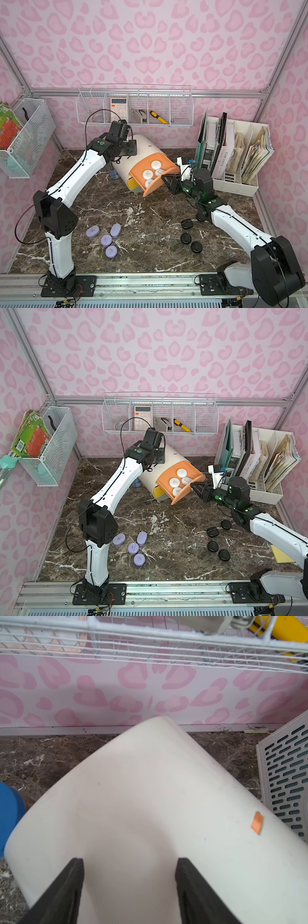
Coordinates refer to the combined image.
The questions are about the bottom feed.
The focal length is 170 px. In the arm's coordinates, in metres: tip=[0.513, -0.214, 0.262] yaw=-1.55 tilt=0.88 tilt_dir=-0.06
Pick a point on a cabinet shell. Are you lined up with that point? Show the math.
Cabinet shell: pixel (155, 789)
Spot straight below the gripper: (128, 866)
Error right in the picture ≈ 0.017 m
Error up in the picture ≈ 0.043 m
Picture right, in the arm's axes = (cos(yaw), sin(yaw)) = (cos(-1.55), sin(-1.55)) = (0.021, -1.000)
Picture up, in the arm's axes = (-sin(yaw), cos(yaw)) = (1.000, 0.021)
Move = error right · picture right + error up · picture up = 0.017 · (0.021, -1.000) + 0.043 · (1.000, 0.021) = (0.043, -0.016) m
New position = tip + move = (0.513, -0.214) + (0.043, -0.016) = (0.556, -0.230) m
Length of the move = √(0.043² + (-0.016)²) = 0.046 m
Lined up (within 0.02 m)? 0.046 ≥ 0.02, so no
